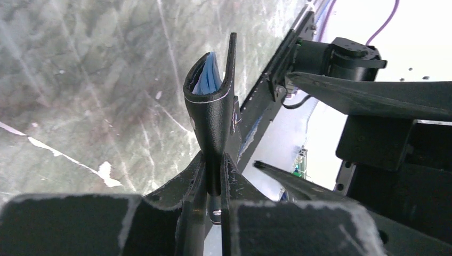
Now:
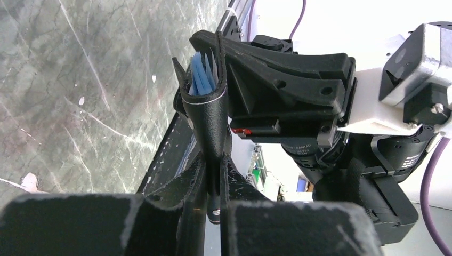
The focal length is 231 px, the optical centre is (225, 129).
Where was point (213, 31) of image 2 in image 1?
[287, 27]
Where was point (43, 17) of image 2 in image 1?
[141, 9]
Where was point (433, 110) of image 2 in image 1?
out of view
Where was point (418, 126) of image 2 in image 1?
out of view
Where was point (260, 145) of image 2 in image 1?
[306, 149]
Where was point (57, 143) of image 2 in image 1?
[131, 135]
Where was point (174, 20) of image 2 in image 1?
[254, 14]
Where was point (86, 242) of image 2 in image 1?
on the gripper
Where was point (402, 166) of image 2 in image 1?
out of view
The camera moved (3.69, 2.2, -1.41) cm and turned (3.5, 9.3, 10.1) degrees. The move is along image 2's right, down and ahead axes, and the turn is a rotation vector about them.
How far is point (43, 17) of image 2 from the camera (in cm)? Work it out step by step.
Same point in image 1: (141, 9)
Lens distortion: small
With the camera's turn undone = (141, 9) rotated by (-3.5, -9.3, -10.1) degrees = (78, 38)
Disparity in x = 78 - 43 = 35 px
Pixels from centre = 78 - 225 = -147 px
Depth = (focal length * move right - pixels from centre * move ahead) / disparity = (231 * 3.69 - (-147) * (-1.41)) / 35 = (852.39 - 207.27) / 35 = 645.12 / 35 = 18.4 cm
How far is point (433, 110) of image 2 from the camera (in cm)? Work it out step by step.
Same point in image 1: out of view, so can't triangulate
Estimated depth ≈ 13.4 cm
